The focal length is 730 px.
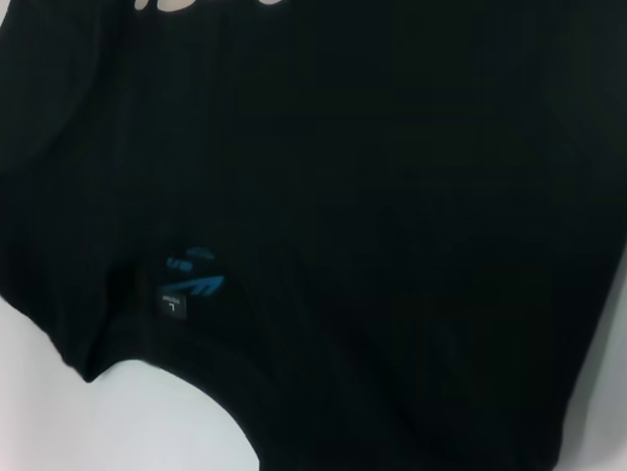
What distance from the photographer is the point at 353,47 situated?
1.022ft

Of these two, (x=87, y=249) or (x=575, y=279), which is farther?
(x=87, y=249)

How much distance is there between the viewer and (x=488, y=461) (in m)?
0.246

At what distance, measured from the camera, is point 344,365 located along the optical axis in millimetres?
291

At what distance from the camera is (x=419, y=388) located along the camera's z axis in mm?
267

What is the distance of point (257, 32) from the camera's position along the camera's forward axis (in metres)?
0.359

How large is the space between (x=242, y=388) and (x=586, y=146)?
180mm

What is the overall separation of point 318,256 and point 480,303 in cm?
8.0

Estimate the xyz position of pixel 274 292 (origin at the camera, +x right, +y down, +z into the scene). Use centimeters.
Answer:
(-1.7, 2.6, 32.5)

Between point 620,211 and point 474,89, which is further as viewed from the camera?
point 474,89

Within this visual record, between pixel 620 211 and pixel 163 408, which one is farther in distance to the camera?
pixel 163 408

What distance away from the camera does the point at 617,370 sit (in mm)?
224

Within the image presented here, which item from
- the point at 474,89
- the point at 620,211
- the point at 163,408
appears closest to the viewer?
the point at 620,211

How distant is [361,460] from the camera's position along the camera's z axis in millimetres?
277

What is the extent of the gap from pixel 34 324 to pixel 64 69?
16.6cm

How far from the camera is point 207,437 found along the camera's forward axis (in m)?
0.348

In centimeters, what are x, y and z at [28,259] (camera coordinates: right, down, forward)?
(-18.3, 1.5, 47.6)

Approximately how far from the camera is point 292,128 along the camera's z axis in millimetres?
331

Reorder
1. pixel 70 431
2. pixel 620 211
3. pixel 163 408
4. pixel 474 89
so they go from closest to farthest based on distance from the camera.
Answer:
pixel 620 211 → pixel 474 89 → pixel 163 408 → pixel 70 431

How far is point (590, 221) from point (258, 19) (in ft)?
0.653

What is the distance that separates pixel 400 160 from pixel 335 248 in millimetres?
46

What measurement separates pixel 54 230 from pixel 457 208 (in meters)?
0.290

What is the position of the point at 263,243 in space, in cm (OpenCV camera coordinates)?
(-2.3, 0.4, 33.5)
